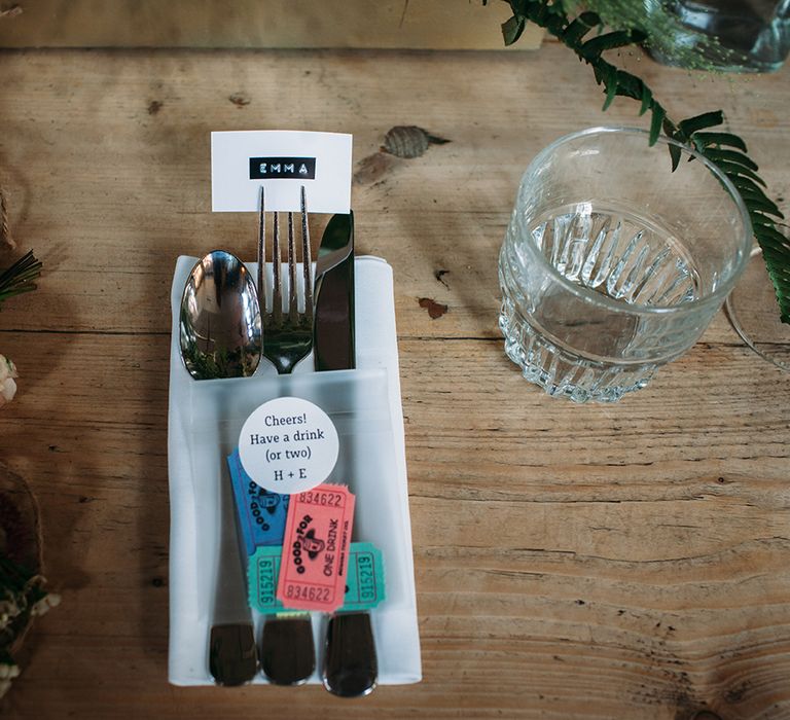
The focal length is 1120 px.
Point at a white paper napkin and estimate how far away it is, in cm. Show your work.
Location: (202, 500)
Edge pixels: (257, 682), (356, 259)
Apparent size = √((356 − 257)² + (682 − 259)²) = 434 px
Physical size ≈ 17.1 cm
Distance = focal length × physical size / apparent size = 1120 × 17.1 / 434 = 44.1 cm
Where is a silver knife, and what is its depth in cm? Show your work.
Location: (337, 353)
Edge pixels: (333, 217), (350, 694)
Apparent size = √((350 − 333)² + (694 − 217)²) = 477 px
Physical size ≈ 20.0 cm
Distance = focal length × physical size / apparent size = 1120 × 20.0 / 477 = 47.0 cm
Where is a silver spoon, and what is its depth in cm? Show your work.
Location: (214, 358)
Edge pixels: (217, 250), (232, 682)
Apparent size = √((232 − 217)² + (682 − 250)²) = 432 px
Physical size ≈ 18.1 cm
Distance = focal length × physical size / apparent size = 1120 × 18.1 / 432 = 46.9 cm
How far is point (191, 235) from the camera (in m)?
0.53
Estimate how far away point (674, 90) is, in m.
0.59
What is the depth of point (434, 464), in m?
0.48
